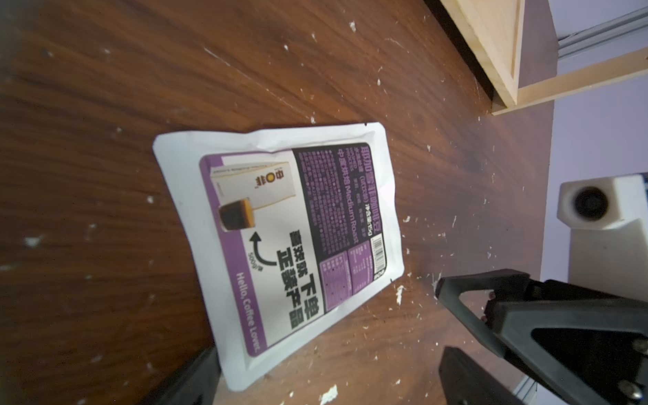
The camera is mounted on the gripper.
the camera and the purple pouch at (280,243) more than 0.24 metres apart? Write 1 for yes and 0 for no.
0
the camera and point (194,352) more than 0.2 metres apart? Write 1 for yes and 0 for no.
0
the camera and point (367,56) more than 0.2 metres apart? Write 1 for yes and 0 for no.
0
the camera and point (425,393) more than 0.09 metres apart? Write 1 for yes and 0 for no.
1
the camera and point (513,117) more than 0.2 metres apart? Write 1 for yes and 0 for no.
1
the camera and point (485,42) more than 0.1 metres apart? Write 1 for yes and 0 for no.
1
